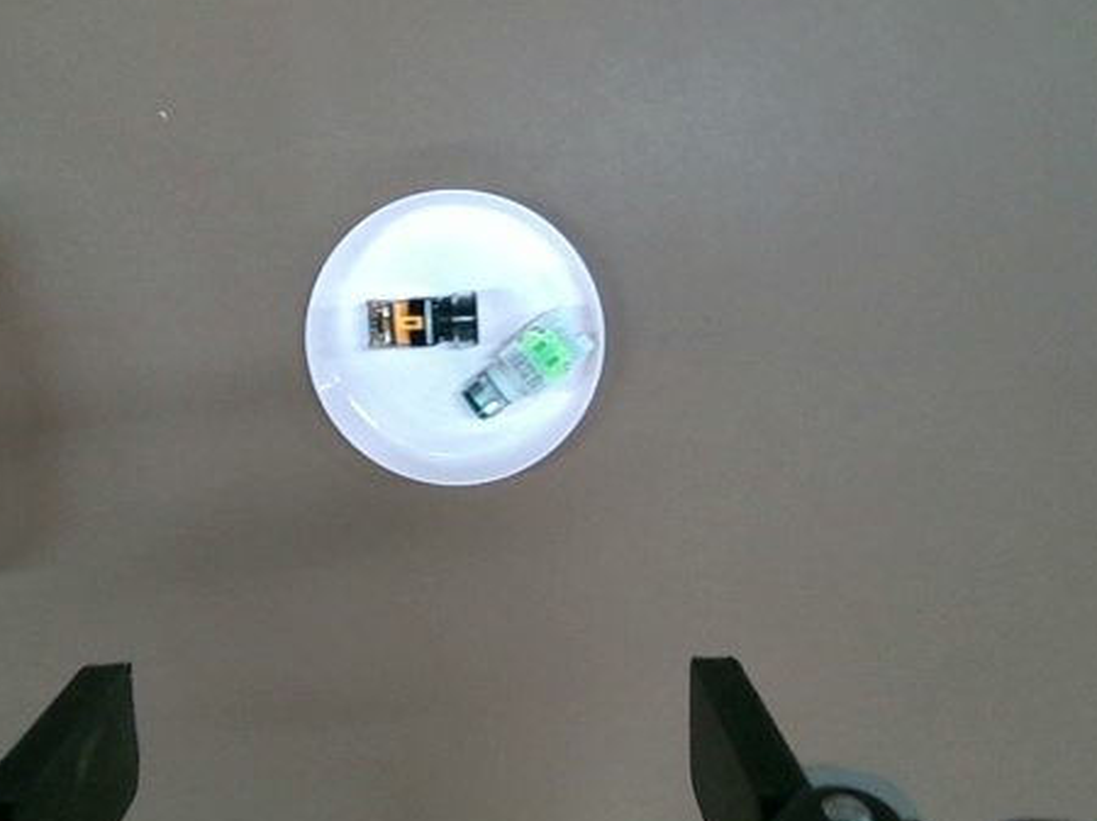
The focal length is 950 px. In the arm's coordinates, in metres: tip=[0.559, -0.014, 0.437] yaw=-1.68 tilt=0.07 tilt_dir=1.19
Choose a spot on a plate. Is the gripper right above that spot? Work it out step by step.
Plate: at (449, 239)
Spot straight below the gripper: (498, 366)
Error right in the picture ≈ -0.030 m
Error up in the picture ≈ 0.077 m
Picture right, in the arm's axes = (cos(yaw), sin(yaw)) = (cos(-1.68), sin(-1.68)) = (-0.109, -0.994)
Picture up, in the arm's axes = (-sin(yaw), cos(yaw)) = (0.994, -0.109)
Move = error right × picture right + error up × picture up = -0.030 × (-0.109, -0.994) + 0.077 × (0.994, -0.109) = (0.080, 0.021) m
New position = tip + move = (0.559, -0.014) + (0.080, 0.021) = (0.639, 0.007) m
Distance to move = √(0.080² + 0.021²) = 0.083 m
Lined up (within 0.02 m)? 0.083 ≥ 0.02, so no
